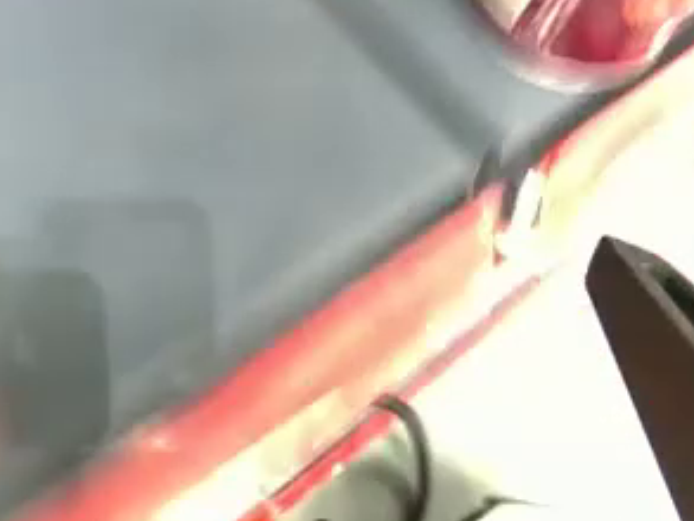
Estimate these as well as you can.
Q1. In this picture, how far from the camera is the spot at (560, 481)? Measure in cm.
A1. I'd say 115.9 cm.

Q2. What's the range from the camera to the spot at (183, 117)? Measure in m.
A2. The depth is 0.222 m.

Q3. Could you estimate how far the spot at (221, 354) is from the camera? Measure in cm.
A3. 19.8 cm or so.

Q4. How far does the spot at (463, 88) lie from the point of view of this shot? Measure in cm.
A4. Roughly 24.2 cm from the viewpoint.

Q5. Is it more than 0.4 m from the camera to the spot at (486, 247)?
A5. no

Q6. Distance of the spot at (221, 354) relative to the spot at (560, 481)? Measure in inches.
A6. Estimated: 41.7 in.

